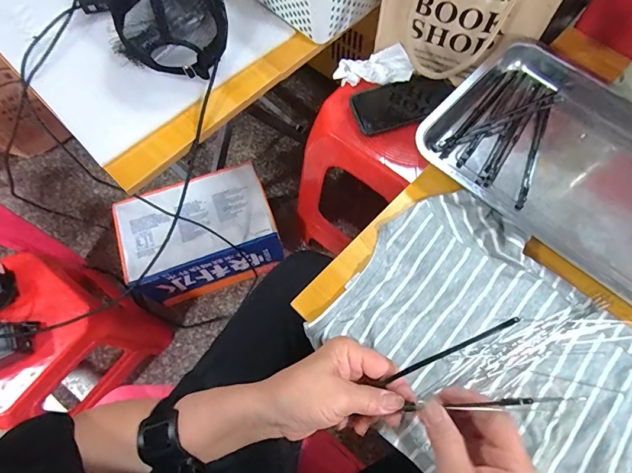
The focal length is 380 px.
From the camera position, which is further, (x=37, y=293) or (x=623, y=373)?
(x=37, y=293)

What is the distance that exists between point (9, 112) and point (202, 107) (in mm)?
777

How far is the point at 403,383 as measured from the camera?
321 millimetres

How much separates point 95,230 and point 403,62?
0.884 metres

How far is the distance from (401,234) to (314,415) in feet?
0.758

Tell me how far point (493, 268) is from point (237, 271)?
24.67 inches

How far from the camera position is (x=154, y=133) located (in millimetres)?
574

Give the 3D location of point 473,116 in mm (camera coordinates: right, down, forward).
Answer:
(209, -159, 507)

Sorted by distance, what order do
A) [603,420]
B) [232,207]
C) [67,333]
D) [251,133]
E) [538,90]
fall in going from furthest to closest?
1. [251,133]
2. [232,207]
3. [67,333]
4. [538,90]
5. [603,420]

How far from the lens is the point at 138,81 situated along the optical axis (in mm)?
598

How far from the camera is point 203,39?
576 mm

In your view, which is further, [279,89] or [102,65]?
[279,89]

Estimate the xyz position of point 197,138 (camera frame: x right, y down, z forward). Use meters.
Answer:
(-0.175, -0.145, 0.568)

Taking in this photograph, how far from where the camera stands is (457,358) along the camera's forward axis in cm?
39.6

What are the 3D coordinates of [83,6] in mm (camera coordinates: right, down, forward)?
(-385, -381, 633)

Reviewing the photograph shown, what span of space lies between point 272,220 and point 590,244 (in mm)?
577

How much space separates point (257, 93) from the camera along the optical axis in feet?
1.981

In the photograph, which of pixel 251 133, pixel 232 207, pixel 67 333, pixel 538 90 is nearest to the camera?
pixel 538 90

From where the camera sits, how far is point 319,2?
556 mm

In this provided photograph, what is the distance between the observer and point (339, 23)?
610 mm

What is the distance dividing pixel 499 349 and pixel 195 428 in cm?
30.4

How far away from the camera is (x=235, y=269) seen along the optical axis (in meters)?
0.911

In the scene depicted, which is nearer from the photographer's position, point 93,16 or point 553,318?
point 553,318
